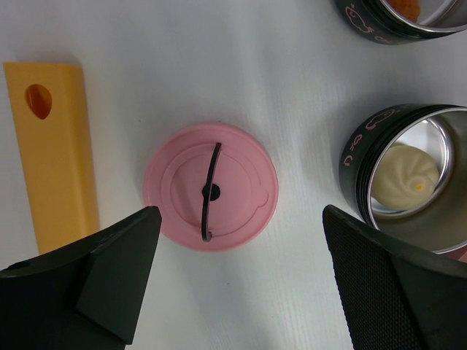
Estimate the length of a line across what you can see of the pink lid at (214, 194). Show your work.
Actual size ≈ 12.0 cm
Edge pixels: (179, 132), (243, 243)
Size in the image = sqrt((243 - 179)^2 + (243 - 132)^2) = 128 px
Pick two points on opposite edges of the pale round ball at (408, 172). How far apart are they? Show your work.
Actual size ≈ 5.8 cm
Edge pixels: (390, 209), (420, 149)
Size in the image = sqrt((420 - 390)^2 + (209 - 149)^2) = 67 px
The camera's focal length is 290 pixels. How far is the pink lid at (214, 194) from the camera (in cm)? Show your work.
Depth = focal length * actual size / size in the image = 290 * 12.0 / 128 = 27.2 cm
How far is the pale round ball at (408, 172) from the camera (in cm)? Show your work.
Depth = focal length * actual size / size in the image = 290 * 5.8 / 67 = 25.1 cm
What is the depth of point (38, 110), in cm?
22.6
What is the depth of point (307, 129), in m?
0.262
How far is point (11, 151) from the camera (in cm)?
25.8
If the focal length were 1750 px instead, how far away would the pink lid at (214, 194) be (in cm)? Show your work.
Depth = focal length * actual size / size in the image = 1750 * 12.0 / 128 = 164.1 cm
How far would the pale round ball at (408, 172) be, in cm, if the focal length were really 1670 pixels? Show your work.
Depth = focal length * actual size / size in the image = 1670 * 5.8 / 67 = 144.6 cm
